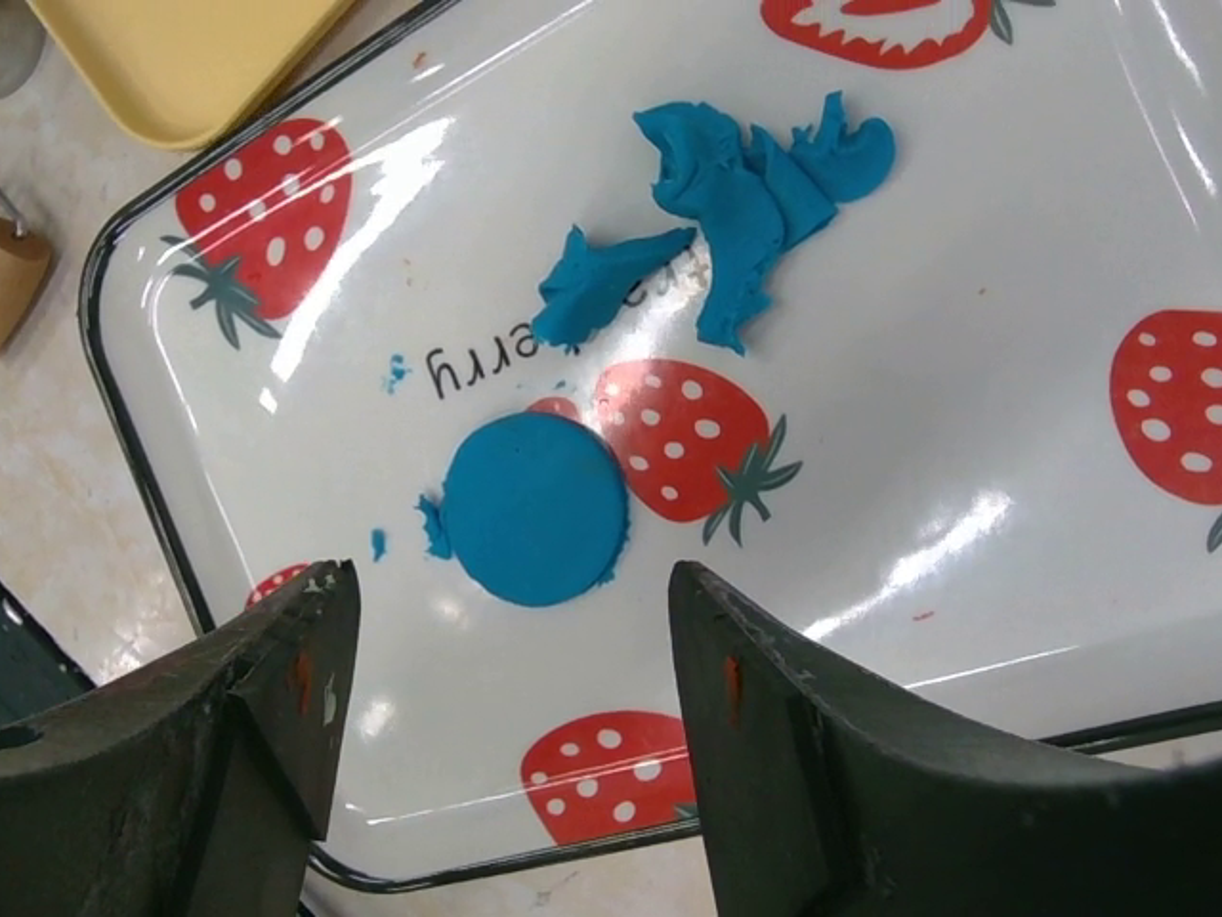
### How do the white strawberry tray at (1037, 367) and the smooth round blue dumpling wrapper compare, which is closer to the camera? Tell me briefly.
It looks like the white strawberry tray is nearer.

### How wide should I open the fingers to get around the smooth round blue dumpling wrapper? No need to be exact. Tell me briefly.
It measures about 64 millimetres.

